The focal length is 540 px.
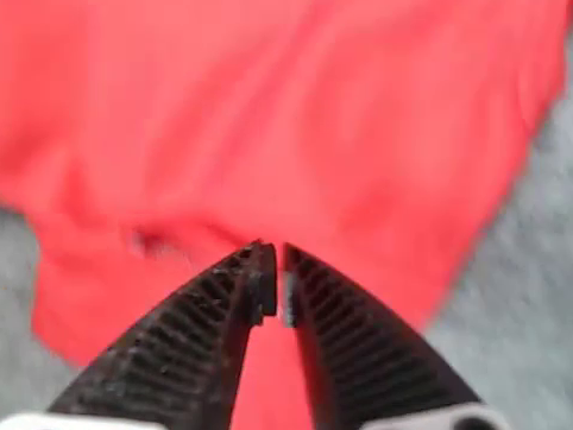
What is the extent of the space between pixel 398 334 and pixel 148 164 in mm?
123

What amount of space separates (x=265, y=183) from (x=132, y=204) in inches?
1.88

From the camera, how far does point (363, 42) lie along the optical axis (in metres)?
0.184

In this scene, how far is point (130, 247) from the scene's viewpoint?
0.651ft

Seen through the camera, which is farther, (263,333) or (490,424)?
(263,333)

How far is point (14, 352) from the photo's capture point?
209 mm

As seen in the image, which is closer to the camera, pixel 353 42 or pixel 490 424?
pixel 490 424

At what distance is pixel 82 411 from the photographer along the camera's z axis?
83mm

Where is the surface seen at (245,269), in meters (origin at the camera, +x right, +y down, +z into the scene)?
(-0.009, 0.012, 0.124)

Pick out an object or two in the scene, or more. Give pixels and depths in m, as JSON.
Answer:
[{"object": "red shirt", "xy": [234, 88], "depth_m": 0.188}]

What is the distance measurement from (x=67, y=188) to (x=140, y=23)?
2.51 inches

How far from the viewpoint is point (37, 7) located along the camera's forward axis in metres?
0.186

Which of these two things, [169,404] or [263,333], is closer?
[169,404]

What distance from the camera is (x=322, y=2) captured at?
7.17 inches

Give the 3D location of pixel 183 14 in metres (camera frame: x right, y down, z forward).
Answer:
(-0.035, -0.069, 0.185)

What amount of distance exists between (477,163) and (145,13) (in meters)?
0.127

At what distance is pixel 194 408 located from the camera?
0.085m

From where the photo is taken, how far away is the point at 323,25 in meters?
0.183
